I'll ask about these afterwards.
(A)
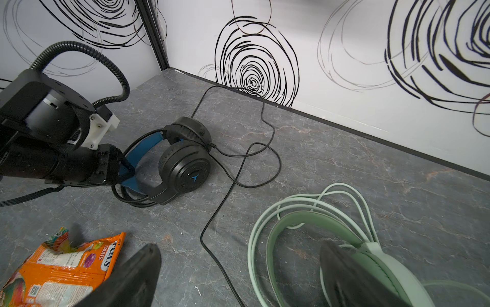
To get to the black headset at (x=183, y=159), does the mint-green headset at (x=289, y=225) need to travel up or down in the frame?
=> up
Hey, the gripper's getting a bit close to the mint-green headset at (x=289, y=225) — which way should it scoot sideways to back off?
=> left
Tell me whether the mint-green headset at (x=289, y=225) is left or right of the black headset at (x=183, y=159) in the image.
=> right
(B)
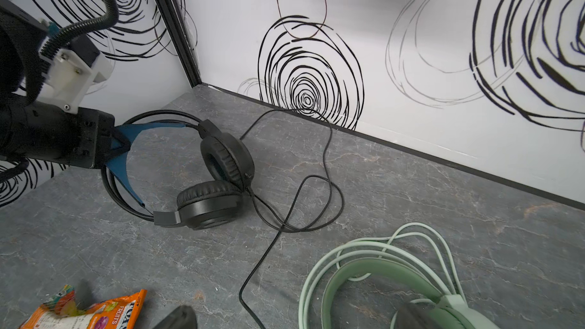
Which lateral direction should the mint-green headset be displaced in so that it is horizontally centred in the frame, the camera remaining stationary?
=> left
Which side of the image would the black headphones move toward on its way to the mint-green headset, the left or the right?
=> right
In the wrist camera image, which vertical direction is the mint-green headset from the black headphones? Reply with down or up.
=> down
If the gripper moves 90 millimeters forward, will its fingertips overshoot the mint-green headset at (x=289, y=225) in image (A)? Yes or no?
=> No
